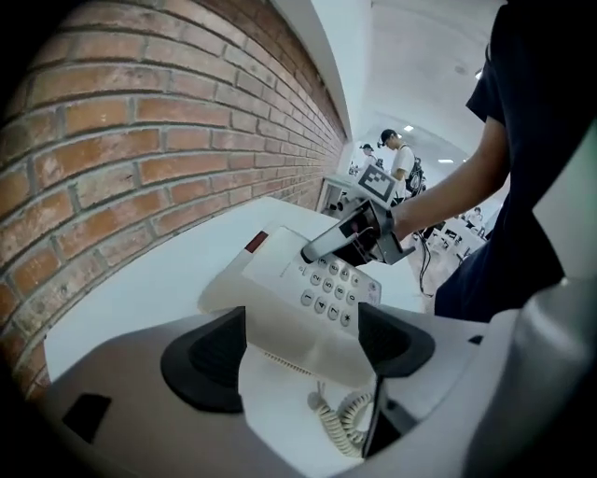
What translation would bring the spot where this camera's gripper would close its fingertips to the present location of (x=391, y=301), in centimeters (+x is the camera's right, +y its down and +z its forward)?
(19.9, 9.2, 16.3)

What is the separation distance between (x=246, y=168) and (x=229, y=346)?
0.49 metres

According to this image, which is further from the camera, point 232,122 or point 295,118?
point 295,118

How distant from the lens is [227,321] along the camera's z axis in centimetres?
7.6

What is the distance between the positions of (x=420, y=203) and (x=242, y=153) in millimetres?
477

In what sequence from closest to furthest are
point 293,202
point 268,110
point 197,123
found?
point 197,123 → point 268,110 → point 293,202

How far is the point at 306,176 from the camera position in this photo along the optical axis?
103.9cm

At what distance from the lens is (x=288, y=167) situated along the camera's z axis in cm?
71.8

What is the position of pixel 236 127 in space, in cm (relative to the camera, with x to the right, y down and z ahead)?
(-18.0, -31.1, 31.8)

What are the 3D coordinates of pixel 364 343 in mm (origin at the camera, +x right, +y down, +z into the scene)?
(51, 85, 92)

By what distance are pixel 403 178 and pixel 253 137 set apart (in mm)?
1306

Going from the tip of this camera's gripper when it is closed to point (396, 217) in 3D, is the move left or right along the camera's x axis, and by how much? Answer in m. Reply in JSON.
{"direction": "right", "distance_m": 0.149}

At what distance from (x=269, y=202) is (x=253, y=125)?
286mm

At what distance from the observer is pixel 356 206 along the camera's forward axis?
201mm

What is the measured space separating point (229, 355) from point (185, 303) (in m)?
0.18

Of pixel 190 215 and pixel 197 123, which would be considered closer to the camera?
pixel 197 123

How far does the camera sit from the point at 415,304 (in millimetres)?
270

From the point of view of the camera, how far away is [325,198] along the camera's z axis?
178.5cm

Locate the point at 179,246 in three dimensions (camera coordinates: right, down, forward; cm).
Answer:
(-27.6, 2.2, 26.4)

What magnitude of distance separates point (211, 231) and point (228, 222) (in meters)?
0.06

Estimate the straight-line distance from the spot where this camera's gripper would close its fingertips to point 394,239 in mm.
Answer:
174

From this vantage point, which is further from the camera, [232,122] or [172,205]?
[232,122]

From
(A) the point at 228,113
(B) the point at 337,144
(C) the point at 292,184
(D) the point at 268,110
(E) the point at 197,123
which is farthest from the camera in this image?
(B) the point at 337,144

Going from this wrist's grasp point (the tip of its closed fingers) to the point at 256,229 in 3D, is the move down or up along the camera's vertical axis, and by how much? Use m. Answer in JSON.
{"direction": "up", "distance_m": 0.077}

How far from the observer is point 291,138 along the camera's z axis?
0.62 metres

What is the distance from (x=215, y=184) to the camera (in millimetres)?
344

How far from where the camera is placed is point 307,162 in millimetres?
949
